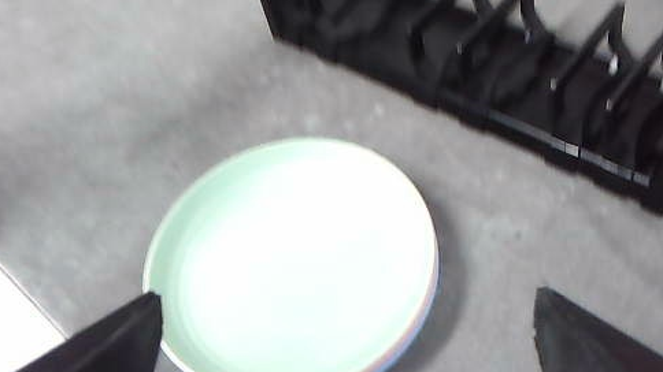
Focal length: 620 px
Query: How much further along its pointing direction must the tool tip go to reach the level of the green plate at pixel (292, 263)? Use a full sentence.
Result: The remaining forward travel before the fingers are even with the green plate at pixel (292, 263) is 11.4in.
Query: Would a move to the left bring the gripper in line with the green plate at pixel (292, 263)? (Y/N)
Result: Y
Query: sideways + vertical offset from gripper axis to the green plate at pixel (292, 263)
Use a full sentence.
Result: The alignment correction needed for the green plate at pixel (292, 263) in the gripper's own frame is 1.6in to the left and 6.3in down.
